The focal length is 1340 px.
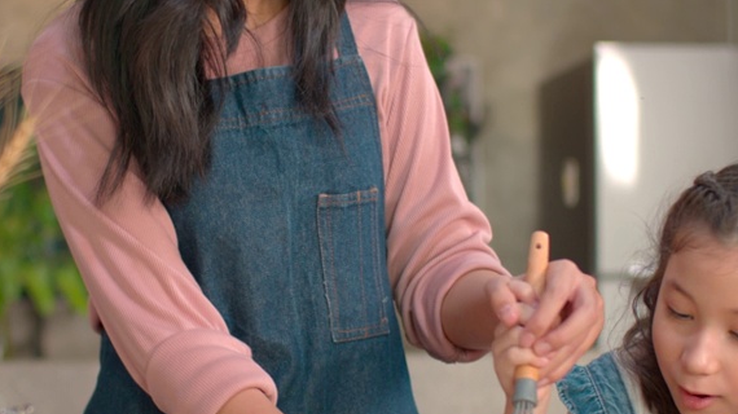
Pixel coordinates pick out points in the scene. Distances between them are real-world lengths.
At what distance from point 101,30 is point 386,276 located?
15.7 inches

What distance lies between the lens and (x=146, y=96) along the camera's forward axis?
1.29 meters

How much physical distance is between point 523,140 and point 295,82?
3994mm

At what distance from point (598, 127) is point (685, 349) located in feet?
9.91

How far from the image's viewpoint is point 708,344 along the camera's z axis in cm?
133

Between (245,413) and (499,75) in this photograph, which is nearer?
(245,413)

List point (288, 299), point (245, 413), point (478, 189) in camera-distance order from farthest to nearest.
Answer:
point (478, 189) → point (288, 299) → point (245, 413)

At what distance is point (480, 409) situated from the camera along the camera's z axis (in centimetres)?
361

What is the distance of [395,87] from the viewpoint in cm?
147

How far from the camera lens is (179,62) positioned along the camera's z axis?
131 cm

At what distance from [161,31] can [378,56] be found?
0.90 feet

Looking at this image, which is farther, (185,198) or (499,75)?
(499,75)

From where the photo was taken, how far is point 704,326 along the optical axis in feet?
4.44

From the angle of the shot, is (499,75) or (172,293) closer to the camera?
(172,293)

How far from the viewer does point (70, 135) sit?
1.31 metres

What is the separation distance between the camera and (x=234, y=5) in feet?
4.57

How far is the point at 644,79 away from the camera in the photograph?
434 cm

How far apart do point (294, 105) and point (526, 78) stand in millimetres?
4032

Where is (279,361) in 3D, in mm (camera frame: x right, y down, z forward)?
(-91, 157, 1351)

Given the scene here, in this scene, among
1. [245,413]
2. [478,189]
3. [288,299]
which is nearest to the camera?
[245,413]

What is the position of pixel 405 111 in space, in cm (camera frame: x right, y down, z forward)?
(4, -10, 147)

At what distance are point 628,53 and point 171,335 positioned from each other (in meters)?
3.36

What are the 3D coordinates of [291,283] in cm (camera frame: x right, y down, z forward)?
(-8, 8, 137)
